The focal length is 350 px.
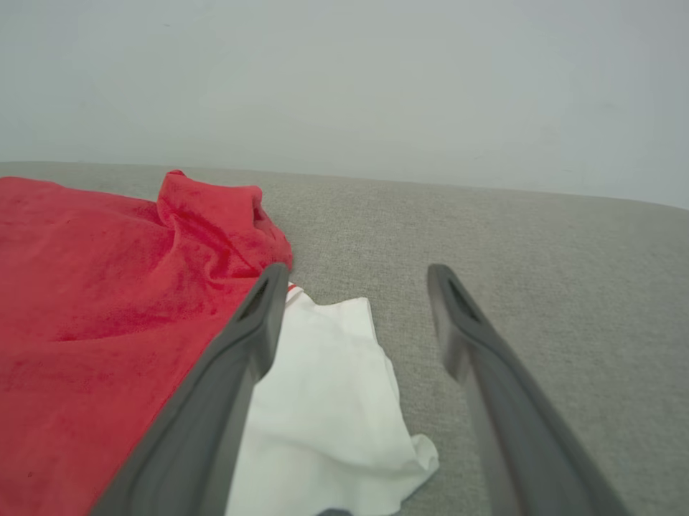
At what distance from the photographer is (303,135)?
0.582m

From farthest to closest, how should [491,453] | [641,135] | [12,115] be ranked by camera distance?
1. [12,115]
2. [641,135]
3. [491,453]

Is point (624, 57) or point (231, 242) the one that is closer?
point (231, 242)

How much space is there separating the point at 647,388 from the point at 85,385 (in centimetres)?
29.6

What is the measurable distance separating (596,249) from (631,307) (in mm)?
73

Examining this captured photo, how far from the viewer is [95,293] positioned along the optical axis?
203 mm

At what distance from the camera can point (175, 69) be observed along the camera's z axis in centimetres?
55.9

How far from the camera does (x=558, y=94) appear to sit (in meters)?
0.480

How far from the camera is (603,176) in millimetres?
529

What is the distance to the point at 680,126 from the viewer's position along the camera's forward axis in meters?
0.469

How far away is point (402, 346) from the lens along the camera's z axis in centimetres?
20.7

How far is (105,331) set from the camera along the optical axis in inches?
7.54

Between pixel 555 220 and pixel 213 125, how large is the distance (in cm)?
54.1

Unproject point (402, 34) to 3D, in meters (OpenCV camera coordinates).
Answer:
(0.080, -0.310, 0.476)

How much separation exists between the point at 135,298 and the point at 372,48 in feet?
1.511

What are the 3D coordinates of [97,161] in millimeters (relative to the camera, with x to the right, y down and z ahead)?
(-487, -191, 688)

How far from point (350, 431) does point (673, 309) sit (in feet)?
0.800

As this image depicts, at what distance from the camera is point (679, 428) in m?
0.169

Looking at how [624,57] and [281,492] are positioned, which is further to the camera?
[624,57]

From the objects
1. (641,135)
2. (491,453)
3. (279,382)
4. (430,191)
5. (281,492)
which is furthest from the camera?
(641,135)

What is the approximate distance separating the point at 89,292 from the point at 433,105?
49.2 cm

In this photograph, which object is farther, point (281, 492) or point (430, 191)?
point (430, 191)

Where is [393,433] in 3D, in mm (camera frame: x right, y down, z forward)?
(24, 84, 167)
